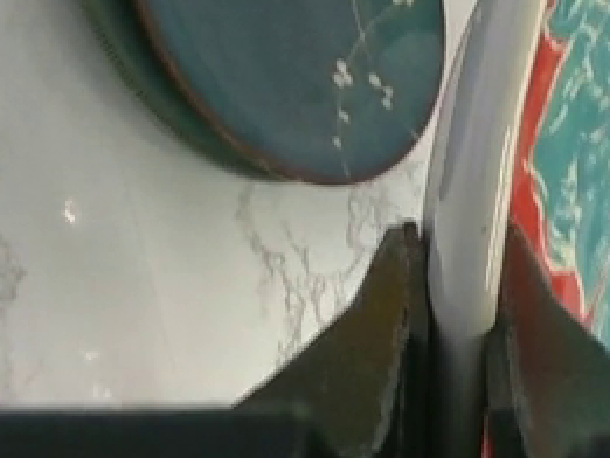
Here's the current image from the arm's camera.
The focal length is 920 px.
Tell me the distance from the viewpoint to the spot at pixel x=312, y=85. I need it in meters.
0.449 meters.
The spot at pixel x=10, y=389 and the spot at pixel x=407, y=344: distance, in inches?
I get 11.2 inches.
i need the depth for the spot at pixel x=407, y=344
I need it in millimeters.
It's roughly 95 millimeters from the lens.
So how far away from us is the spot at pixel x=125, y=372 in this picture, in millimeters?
386 millimeters, roughly.
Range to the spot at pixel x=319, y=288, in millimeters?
471 millimeters.
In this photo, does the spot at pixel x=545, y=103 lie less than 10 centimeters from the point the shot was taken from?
no
